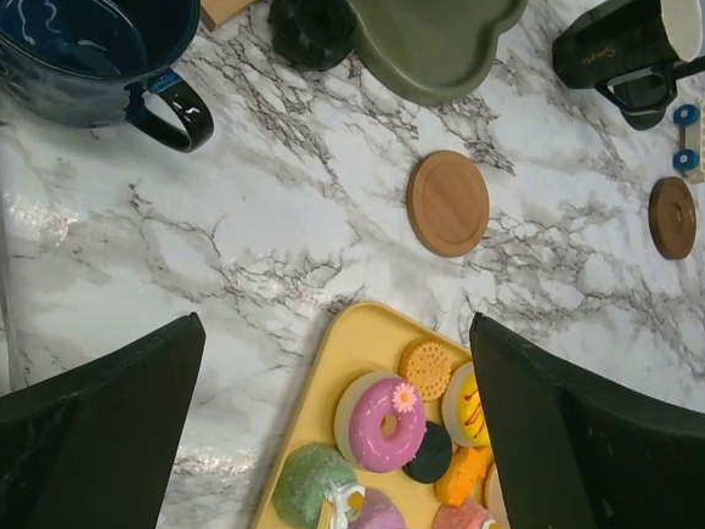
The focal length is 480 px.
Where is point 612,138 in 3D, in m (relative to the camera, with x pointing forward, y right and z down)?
(0.557, 0.307, -0.150)

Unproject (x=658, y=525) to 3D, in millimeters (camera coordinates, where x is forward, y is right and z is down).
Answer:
(62, 40, 34)

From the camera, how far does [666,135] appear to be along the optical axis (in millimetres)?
635

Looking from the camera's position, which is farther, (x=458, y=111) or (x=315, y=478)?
(x=458, y=111)

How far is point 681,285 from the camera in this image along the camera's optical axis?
63.9cm

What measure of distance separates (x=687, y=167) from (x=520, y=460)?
2.275ft

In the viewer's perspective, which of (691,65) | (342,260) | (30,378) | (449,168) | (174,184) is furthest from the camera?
(691,65)

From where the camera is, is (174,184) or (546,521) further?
(174,184)

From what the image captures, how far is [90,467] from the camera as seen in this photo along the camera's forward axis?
0.286ft

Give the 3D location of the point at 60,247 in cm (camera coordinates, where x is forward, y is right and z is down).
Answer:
(25.3, -15.6, -0.9)

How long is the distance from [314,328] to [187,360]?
19.7 centimetres

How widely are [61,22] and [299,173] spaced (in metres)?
0.16

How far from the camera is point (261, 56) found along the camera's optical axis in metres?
0.32

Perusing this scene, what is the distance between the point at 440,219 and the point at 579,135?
24.3 centimetres

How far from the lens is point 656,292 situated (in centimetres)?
60.0

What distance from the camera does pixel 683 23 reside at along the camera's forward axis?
42.3cm

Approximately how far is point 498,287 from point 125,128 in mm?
328

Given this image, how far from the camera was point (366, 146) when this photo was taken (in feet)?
1.19

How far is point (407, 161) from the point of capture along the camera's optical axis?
1.264ft

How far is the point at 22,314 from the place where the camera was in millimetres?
243

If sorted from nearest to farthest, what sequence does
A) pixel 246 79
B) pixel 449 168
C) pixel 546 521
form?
pixel 546 521 → pixel 246 79 → pixel 449 168

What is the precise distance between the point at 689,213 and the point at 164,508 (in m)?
0.71
